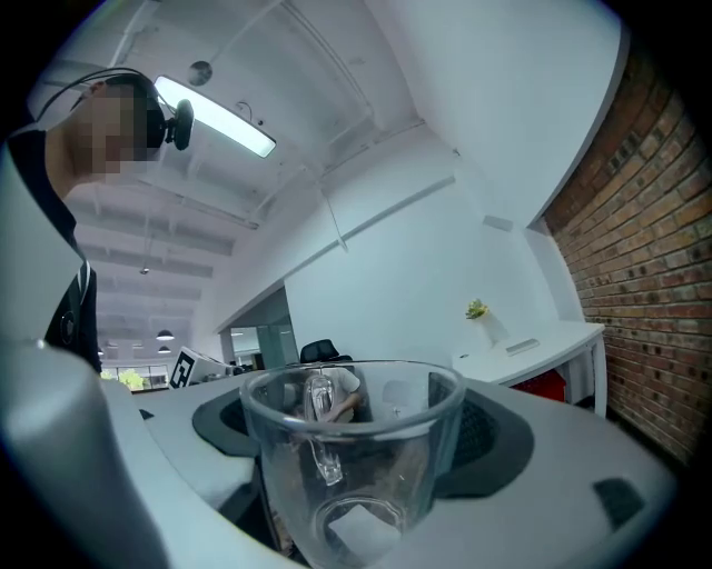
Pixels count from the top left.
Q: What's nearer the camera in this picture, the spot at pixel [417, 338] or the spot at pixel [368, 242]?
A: the spot at pixel [417, 338]
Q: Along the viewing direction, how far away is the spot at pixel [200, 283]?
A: 4.01 metres
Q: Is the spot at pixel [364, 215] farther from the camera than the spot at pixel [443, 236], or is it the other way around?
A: the spot at pixel [364, 215]
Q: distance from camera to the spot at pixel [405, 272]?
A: 1.40 metres
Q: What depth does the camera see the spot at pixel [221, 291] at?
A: 3.33 metres
